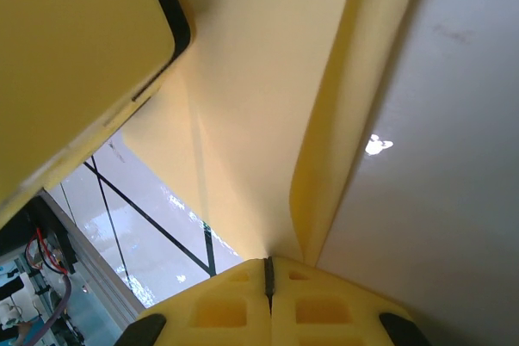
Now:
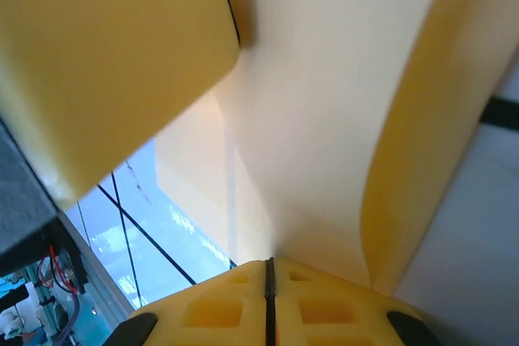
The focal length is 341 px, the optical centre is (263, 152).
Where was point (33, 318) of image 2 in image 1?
[30, 307]
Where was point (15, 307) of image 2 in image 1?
[10, 298]
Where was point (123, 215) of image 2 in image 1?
[102, 182]
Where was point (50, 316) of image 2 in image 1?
[46, 304]
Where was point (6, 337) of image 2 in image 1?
[3, 327]
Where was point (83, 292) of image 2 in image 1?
[72, 272]
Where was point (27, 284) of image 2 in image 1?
[22, 275]
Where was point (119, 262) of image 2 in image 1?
[102, 233]
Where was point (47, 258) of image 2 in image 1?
[35, 241]
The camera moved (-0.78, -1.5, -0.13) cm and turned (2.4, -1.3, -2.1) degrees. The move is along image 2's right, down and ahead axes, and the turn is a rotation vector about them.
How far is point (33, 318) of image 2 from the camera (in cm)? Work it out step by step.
Match in image 1: (30, 307)
Lens distortion: small
Corrected for the turn = (30, 307) rotated by (-2.4, 1.3, 2.1) degrees = (31, 313)
Parallax in y = 313 - 318 = -5 px, too small to triangulate
Depth by eye: about 114.7 cm
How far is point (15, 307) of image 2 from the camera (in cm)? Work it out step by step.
Match in image 1: (10, 298)
Lens distortion: small
Corrected for the turn = (10, 298) rotated by (-2.4, 1.3, 2.1) degrees = (12, 303)
Parallax in y = 303 - 307 = -4 px, too small to triangulate
Depth by eye: about 115.1 cm
